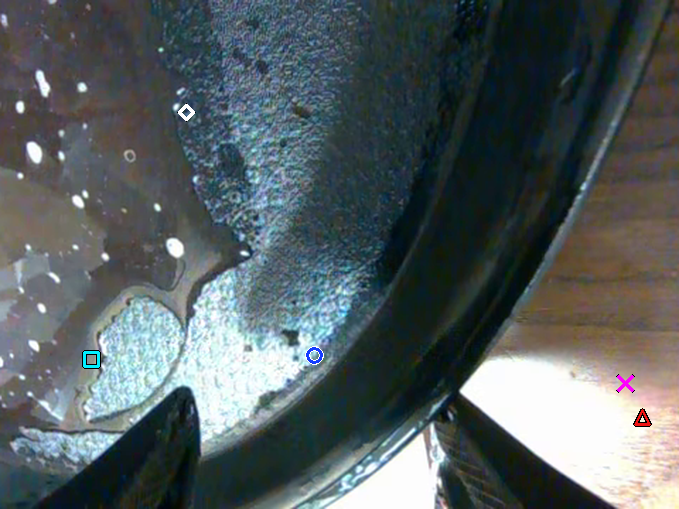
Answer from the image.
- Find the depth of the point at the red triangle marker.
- The depth at the point at the red triangle marker is 10 centimeters.
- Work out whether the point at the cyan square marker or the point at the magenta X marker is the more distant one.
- From the camera's viewpoint, the farther of the point at the cyan square marker and the point at the magenta X marker is the point at the cyan square marker.
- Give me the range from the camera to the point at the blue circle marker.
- Relative to the camera, the point at the blue circle marker sits at a depth of 11 centimeters.
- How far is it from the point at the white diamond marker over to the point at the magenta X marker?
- A straight line from the point at the white diamond marker to the point at the magenta X marker would be 10 centimeters long.
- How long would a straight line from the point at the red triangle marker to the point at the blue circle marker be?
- The estimated distance from the point at the blue circle marker to the point at the red triangle marker is 7 centimeters.
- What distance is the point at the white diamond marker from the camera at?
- In camera coordinates, the point at the white diamond marker has a depth of 9 centimeters.
